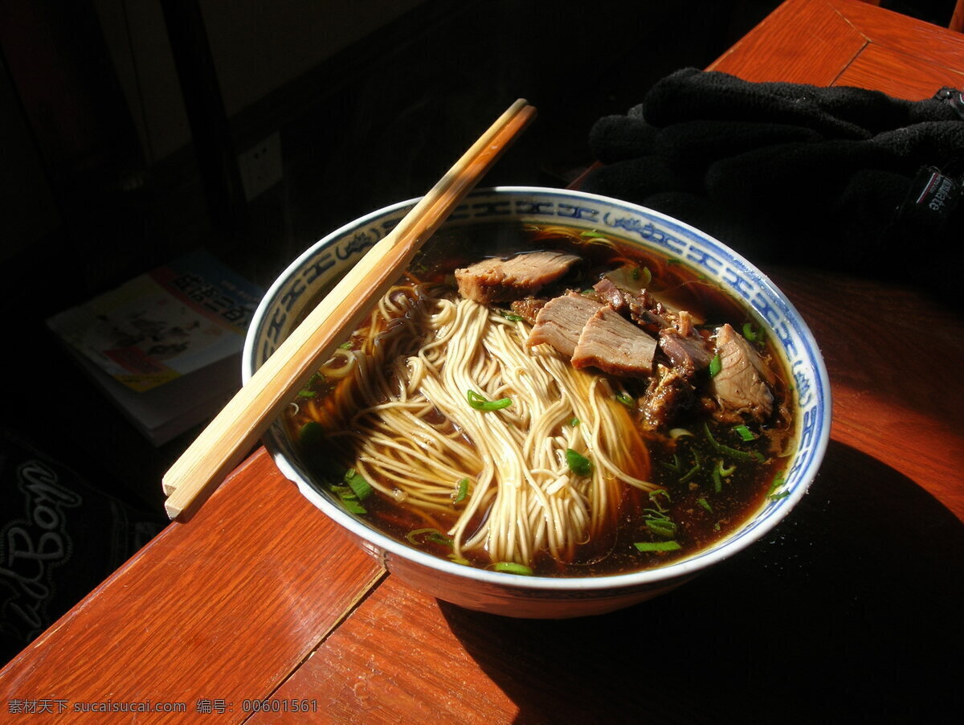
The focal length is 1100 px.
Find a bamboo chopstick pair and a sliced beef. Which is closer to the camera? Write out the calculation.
Bamboo chopstick pair: pixel (328, 327), depth ≈ 35.2 cm
Sliced beef: pixel (512, 276), depth ≈ 43.2 cm
Depths: 35.2 < 43.2
Answer: bamboo chopstick pair
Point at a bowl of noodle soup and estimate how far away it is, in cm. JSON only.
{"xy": [546, 414], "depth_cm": 41.1}
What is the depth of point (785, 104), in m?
0.517
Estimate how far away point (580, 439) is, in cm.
40.4
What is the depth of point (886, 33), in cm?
64.0
